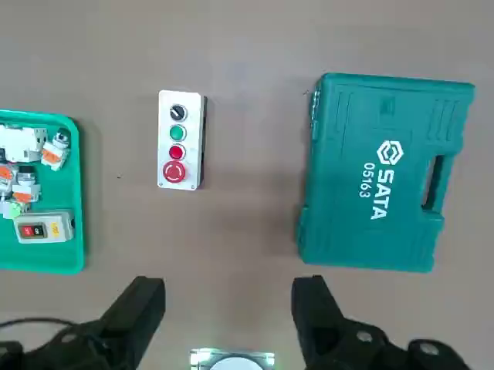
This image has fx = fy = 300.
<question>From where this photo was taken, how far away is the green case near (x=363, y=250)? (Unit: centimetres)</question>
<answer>55.1 cm</answer>
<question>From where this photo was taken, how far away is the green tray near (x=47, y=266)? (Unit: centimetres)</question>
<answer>64.7 cm</answer>
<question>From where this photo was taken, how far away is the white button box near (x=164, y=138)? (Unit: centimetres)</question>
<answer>51.5 cm</answer>
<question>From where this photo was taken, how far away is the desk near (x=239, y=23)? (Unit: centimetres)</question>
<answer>53.0 cm</answer>
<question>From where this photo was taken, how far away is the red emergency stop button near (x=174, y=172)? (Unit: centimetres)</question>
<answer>51.9 cm</answer>
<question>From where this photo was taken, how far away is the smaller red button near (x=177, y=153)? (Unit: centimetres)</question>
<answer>51.4 cm</answer>
